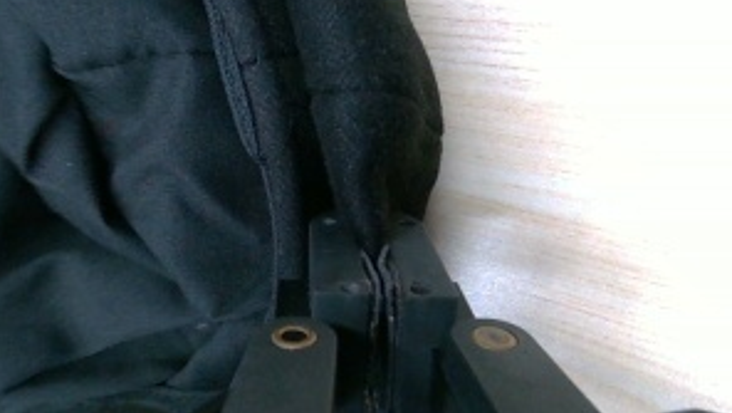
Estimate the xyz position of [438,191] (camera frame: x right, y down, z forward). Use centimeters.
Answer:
(2.0, -0.4, 15.1)

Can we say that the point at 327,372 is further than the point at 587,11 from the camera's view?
No

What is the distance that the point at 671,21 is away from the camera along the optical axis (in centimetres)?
12.4

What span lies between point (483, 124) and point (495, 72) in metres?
0.01

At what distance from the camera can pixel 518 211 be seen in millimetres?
144

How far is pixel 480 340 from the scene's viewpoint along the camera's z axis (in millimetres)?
73

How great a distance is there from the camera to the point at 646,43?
12.7 centimetres

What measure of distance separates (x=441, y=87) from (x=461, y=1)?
0.070 ft

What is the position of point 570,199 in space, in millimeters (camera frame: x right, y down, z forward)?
(50, -2, 139)

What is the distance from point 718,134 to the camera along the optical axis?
126 millimetres

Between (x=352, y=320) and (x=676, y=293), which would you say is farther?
(x=676, y=293)

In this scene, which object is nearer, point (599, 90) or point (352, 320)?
point (352, 320)

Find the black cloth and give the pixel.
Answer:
(87, 132)

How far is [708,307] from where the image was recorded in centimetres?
13.5

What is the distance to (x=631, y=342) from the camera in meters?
0.14

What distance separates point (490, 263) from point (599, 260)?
0.03 metres

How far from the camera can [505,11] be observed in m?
0.14

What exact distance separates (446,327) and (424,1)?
9.3 centimetres
